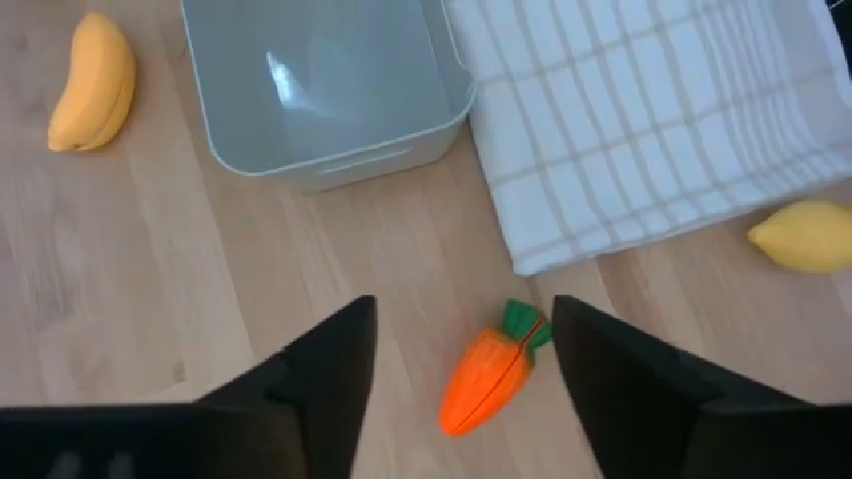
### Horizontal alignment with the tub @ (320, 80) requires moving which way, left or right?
left

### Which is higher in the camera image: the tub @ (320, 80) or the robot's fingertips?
the tub @ (320, 80)

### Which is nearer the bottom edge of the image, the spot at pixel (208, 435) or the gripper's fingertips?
the spot at pixel (208, 435)

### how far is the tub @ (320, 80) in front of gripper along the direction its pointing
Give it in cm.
21.8

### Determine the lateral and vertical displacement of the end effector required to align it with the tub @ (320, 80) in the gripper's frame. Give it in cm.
8.6 left / 6.0 up

